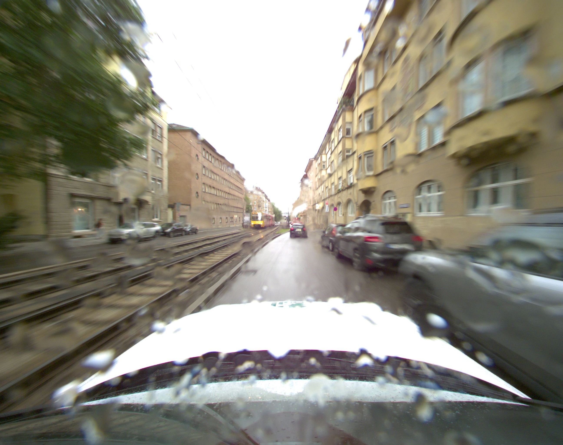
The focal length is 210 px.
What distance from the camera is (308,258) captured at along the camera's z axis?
8.76 m

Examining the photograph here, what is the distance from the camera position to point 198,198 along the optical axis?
126 feet

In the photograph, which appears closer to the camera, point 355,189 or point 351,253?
point 351,253

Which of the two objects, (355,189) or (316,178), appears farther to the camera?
(316,178)

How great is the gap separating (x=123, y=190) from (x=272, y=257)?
734 inches

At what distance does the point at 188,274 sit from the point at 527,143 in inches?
415

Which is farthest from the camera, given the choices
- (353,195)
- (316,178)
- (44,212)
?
(316,178)

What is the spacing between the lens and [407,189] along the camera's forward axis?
11.9 metres

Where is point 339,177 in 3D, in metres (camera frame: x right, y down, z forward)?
(7.16, -5.67, 27.83)

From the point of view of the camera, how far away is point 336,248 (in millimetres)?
9247

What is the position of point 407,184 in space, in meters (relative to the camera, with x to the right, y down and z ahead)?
(6.89, -2.07, 11.91)

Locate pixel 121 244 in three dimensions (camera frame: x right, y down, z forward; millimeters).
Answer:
(-11877, 1636, 15222)

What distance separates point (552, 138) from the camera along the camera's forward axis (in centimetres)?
538

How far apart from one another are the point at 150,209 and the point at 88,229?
292 inches

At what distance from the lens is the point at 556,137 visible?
5.29m

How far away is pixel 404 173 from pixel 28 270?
16671mm

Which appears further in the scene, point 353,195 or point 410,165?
point 353,195

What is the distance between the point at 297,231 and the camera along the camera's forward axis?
2020cm

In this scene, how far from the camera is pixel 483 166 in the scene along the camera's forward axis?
7361mm

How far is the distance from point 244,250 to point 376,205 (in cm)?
1059

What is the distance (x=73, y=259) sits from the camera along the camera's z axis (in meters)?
8.73

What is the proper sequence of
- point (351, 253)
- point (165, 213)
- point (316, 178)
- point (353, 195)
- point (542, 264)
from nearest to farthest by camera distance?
1. point (542, 264)
2. point (351, 253)
3. point (353, 195)
4. point (165, 213)
5. point (316, 178)

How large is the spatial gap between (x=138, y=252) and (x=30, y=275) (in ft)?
15.2
